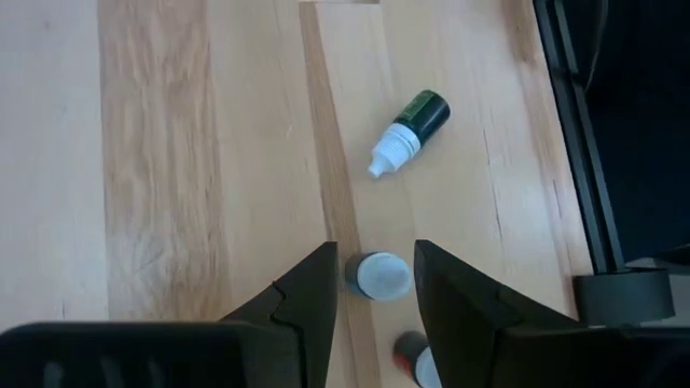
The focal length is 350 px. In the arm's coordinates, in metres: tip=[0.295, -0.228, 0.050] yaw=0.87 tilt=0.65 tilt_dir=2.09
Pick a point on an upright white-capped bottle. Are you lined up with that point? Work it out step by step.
Upright white-capped bottle: pixel (380, 276)
Spot straight below the gripper: (359, 262)
Offset right in the image ≈ 0.008 m
Offset up in the image ≈ -0.005 m
Image right, in the arm's axes = (cos(yaw), sin(yaw)) = (cos(0.87), sin(0.87)) = (0.645, 0.764)
Image up, in the arm's axes = (-sin(yaw), cos(yaw)) = (-0.764, 0.645)
Move = offset right · image right + offset up · image up = 0.008 · (0.645, 0.764) + (-0.005) · (-0.764, 0.645) = (0.009, 0.003) m
New position = tip + move = (0.295, -0.228) + (0.009, 0.003) = (0.304, -0.225) m
Distance to move = √(0.009² + 0.003²) = 0.009 m
Lined up (within 0.02 m)? 0.009 < 0.02, so yes
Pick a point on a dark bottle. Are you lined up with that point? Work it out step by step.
Dark bottle: pixel (410, 122)
Spot straight below the gripper: (359, 262)
Offset right in the image ≈ 0.026 m
Offset up in the image ≈ 0.064 m
Image right, in the arm's axes = (cos(yaw), sin(yaw)) = (cos(0.87), sin(0.87)) = (0.645, 0.764)
Image up, in the arm's axes = (-sin(yaw), cos(yaw)) = (-0.764, 0.645)
Move = offset right · image right + offset up · image up = 0.026 · (0.645, 0.764) + 0.064 · (-0.764, 0.645) = (-0.032, 0.061) m
New position = tip + move = (0.295, -0.228) + (-0.032, 0.061) = (0.263, -0.167) m
Distance to move = √((-0.032)² + 0.061²) = 0.069 m
Lined up (within 0.02 m)? 0.069 ≥ 0.02, so no
